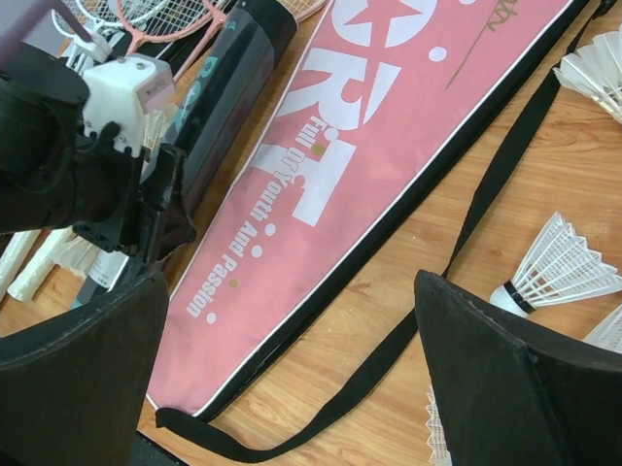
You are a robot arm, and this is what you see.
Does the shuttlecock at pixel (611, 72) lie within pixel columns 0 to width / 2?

No

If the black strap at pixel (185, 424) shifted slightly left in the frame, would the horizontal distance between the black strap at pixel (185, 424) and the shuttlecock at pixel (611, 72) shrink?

No

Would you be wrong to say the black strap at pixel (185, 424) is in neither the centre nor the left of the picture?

Yes

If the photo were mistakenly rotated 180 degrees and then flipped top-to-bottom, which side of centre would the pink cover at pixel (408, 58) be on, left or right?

Left

